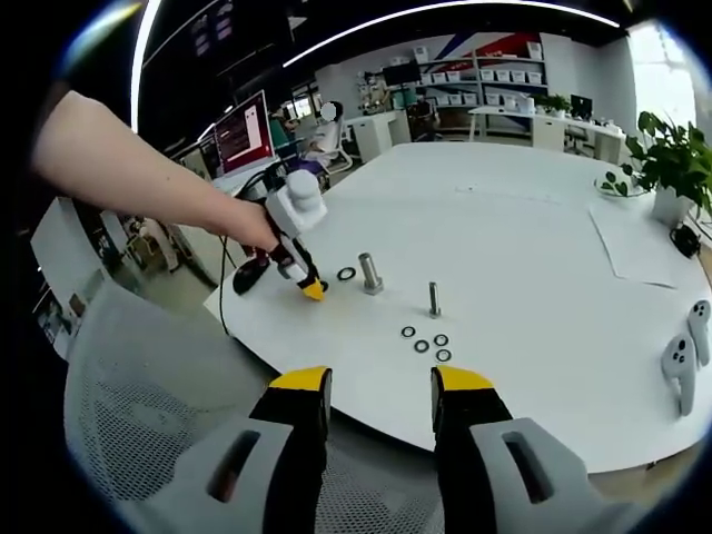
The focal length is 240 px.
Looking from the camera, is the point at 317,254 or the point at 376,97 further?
the point at 376,97

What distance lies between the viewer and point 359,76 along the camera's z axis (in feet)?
13.440

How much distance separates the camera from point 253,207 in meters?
0.274

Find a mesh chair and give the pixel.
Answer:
[144,423]

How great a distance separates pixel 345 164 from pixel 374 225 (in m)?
2.190

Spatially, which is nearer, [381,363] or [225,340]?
[381,363]

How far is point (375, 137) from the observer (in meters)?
3.350

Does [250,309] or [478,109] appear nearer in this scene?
[250,309]

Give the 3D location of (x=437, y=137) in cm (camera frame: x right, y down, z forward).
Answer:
(138.8, -270.6, 428.3)

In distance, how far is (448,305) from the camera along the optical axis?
320mm

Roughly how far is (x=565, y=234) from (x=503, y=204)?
0.175 meters

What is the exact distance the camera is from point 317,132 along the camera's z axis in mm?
2261

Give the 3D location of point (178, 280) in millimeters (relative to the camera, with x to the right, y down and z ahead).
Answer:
(-2661, 205, 2428)

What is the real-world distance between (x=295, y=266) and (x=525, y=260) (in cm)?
37.2

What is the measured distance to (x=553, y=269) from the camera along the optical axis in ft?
1.010

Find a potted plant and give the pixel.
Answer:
(665, 167)

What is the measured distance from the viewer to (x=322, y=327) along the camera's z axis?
1.136 feet

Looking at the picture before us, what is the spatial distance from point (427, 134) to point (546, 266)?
460.5 cm

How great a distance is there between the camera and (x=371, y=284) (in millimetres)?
368
